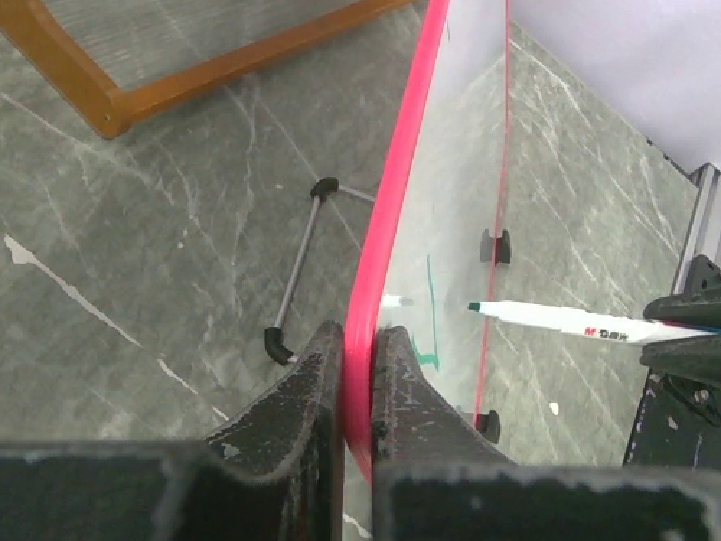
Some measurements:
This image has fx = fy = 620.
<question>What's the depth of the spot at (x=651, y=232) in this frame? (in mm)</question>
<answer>Approx. 657 mm.</answer>
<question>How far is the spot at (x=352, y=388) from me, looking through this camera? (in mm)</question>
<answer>Approx. 109 mm.</answer>
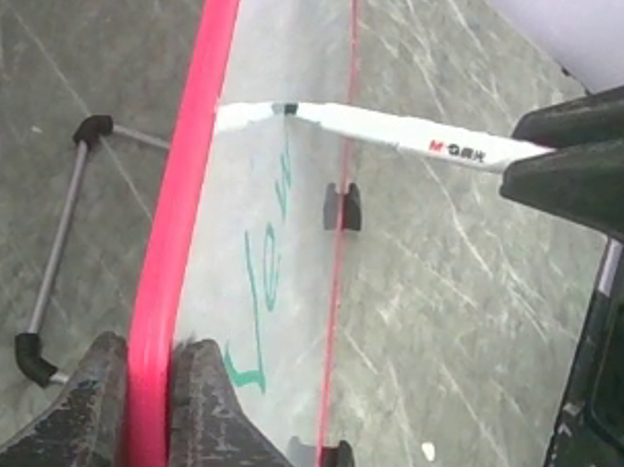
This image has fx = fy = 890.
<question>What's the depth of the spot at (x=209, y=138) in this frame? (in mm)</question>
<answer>Approx. 148 mm.</answer>
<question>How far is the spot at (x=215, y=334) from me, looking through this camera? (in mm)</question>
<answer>Approx. 155 mm.</answer>
